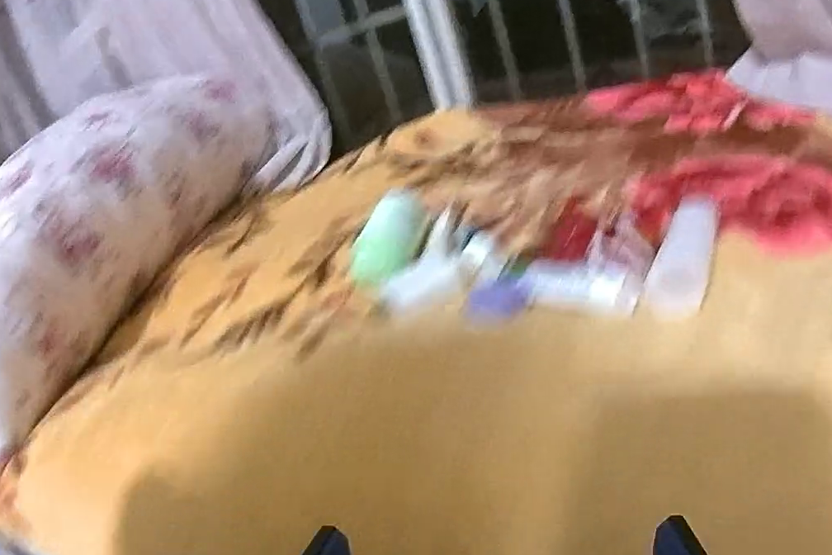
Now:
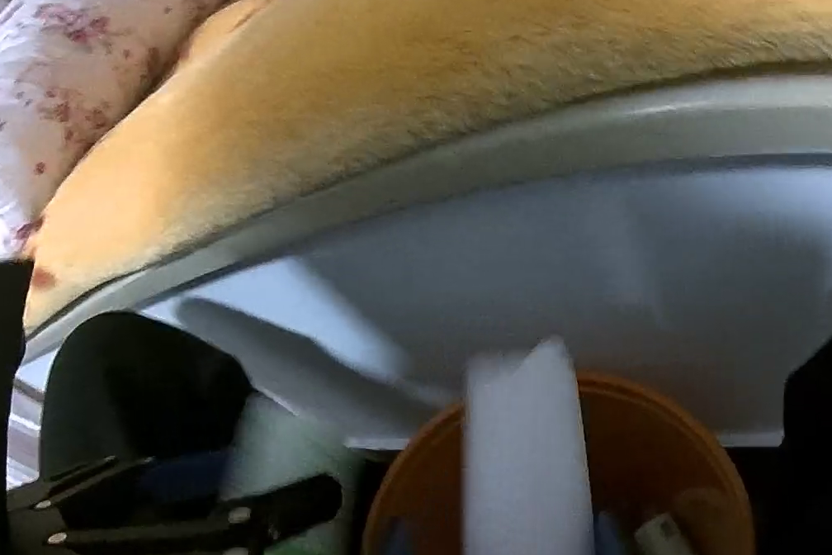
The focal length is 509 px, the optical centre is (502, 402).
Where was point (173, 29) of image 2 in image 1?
[158, 254]
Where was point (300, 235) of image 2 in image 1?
out of view
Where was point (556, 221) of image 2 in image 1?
out of view
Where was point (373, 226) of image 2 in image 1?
out of view
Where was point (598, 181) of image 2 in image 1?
out of view
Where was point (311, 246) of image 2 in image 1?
out of view
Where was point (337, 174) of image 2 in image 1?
out of view
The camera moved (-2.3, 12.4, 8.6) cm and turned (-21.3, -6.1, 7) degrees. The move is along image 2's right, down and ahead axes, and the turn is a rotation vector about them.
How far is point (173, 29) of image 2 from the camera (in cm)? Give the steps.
Match in image 1: (158, 254)
Lens distortion: too large to triangulate
Estimated depth ≈ 38.2 cm
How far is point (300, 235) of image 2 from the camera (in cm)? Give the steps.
Match in image 1: out of view, so can't triangulate
Estimated depth ≈ 20.6 cm
